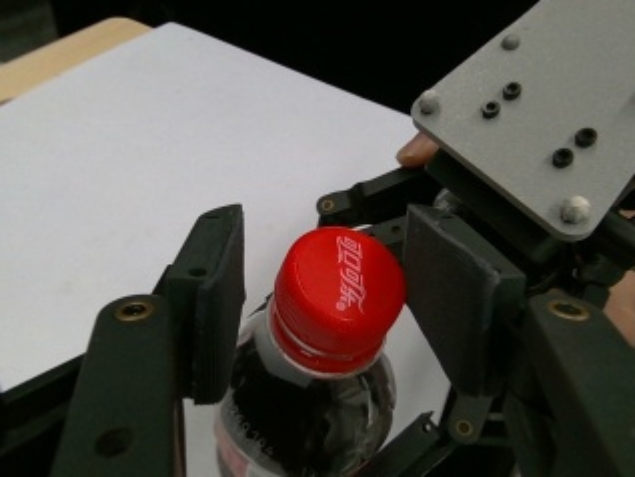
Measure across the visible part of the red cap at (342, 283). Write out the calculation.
True size ≈ 3.9 cm
Edge pixels: (302, 369), (366, 235)
Size in the image = √((366 − 302)² + (369 − 235)²) = 148 px
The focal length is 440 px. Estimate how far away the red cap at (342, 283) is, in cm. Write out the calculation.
Distance = focal length × true size ÷ size in the image = 440 × 3.9 ÷ 148 = 11.6 cm
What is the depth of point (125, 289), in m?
0.324
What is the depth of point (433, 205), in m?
0.173
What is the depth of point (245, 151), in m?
0.439
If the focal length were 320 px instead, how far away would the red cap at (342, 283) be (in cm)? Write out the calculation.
Distance = focal length × true size ÷ size in the image = 320 × 3.9 ÷ 148 = 8.4 cm
